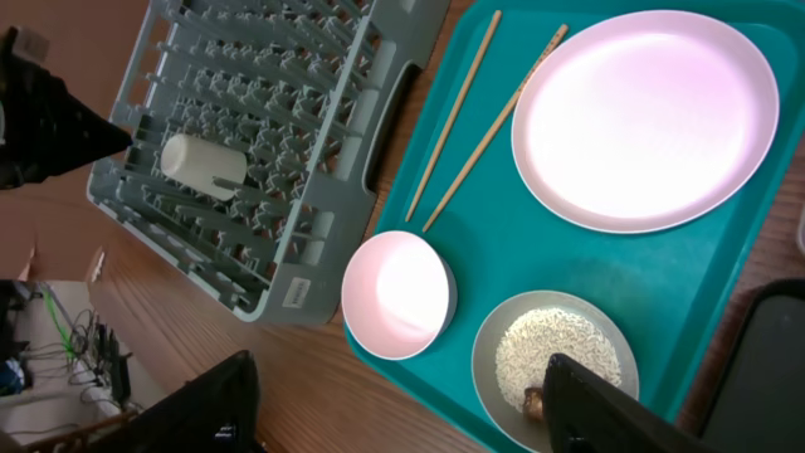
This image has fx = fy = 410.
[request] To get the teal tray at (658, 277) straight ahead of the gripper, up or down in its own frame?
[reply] Down
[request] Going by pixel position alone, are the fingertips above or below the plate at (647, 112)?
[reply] Below
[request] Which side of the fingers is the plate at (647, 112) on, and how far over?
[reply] 20.4 cm to the right
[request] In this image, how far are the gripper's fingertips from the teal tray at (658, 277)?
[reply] 30.0 cm
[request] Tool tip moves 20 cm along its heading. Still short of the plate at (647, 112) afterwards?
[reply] Yes
